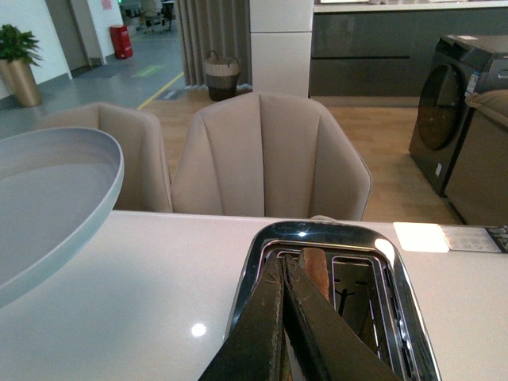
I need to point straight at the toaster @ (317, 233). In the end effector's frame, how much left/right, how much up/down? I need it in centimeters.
right 5.8 centimetres / down 13.3 centimetres

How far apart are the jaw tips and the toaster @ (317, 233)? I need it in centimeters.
approximately 24.0 centimetres

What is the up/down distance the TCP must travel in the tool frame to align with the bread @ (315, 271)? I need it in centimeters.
down 9.6 centimetres

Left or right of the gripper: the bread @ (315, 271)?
right

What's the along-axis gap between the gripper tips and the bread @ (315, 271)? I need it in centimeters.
approximately 9.8 centimetres

